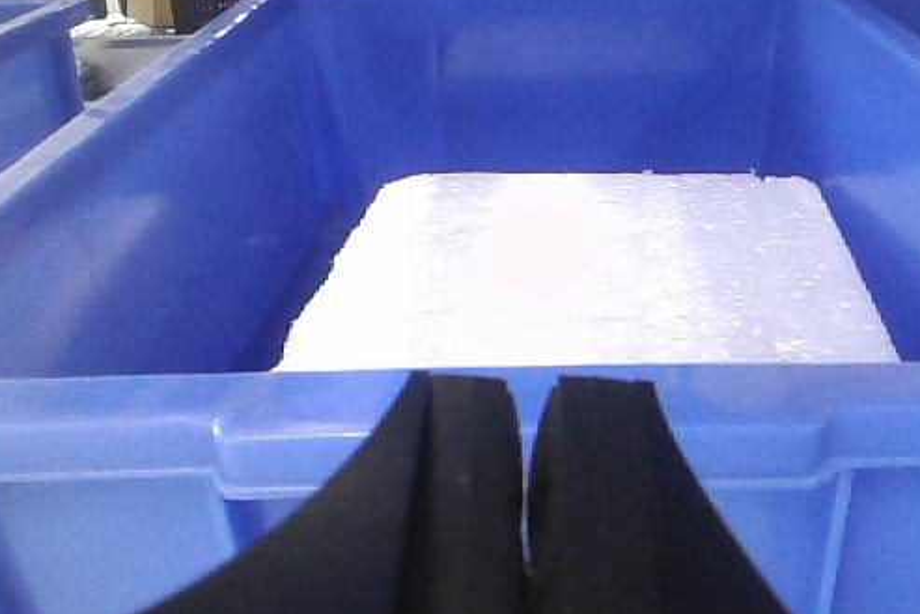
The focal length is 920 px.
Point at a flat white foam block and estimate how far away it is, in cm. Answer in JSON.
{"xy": [588, 267], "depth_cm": 42.1}
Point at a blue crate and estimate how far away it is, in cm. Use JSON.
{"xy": [747, 439], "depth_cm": 17.6}
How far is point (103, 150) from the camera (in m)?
0.346
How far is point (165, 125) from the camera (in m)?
0.402
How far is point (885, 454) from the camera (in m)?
0.182
